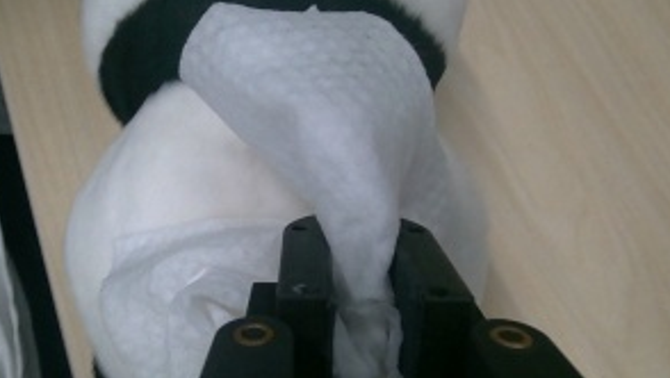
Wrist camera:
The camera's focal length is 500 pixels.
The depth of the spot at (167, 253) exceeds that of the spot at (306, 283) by 28 mm.
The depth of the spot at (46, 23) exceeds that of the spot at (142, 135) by 151 mm.
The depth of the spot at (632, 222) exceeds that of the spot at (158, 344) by 145 mm.
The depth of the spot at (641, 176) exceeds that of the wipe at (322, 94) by 161 mm.
